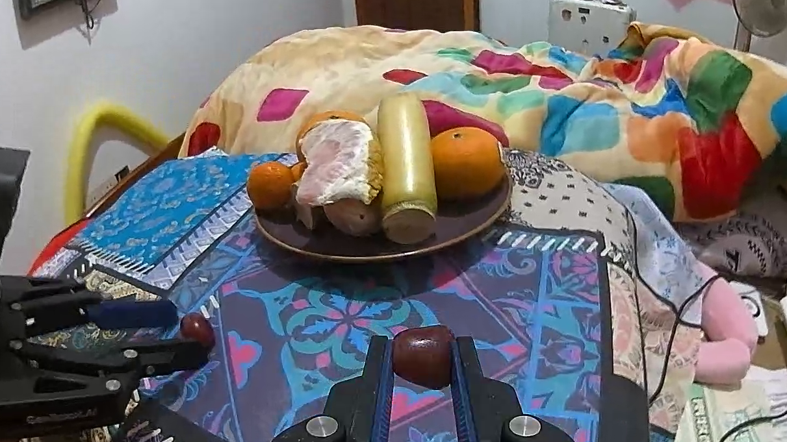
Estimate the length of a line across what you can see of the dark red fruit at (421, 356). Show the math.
Actual size ~ 1.8 cm
Opposite edges: (419, 386), (424, 327)
Size in pixels = sqrt((424 - 419)**2 + (386 - 327)**2) = 59 px
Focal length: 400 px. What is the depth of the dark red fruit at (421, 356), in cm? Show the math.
Distance from the camera = focal length * actual size / size in pixels = 400 * 1.8 / 59 = 12.2 cm
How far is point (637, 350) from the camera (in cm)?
19.2
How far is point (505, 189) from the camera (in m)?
0.283
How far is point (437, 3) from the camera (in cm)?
229.8
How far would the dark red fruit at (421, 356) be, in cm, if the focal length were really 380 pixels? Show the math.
Distance from the camera = focal length * actual size / size in pixels = 380 * 1.8 / 59 = 11.6 cm
